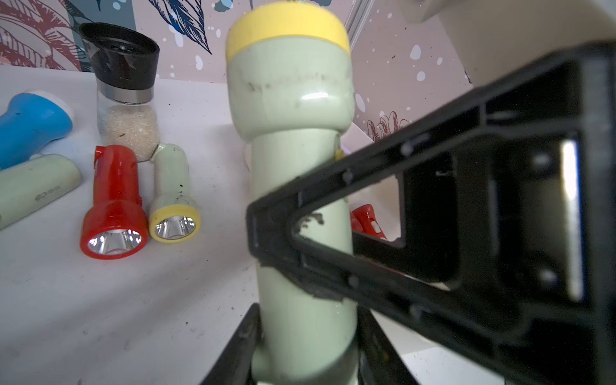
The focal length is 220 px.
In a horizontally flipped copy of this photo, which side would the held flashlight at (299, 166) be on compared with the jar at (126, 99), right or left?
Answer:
Left
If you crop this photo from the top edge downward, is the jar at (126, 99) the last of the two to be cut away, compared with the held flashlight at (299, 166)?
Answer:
No
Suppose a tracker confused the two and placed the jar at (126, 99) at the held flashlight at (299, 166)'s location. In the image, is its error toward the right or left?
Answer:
Right
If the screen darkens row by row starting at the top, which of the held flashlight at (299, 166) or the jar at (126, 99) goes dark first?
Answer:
The jar
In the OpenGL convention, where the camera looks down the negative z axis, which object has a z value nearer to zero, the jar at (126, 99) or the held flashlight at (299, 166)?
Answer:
The held flashlight
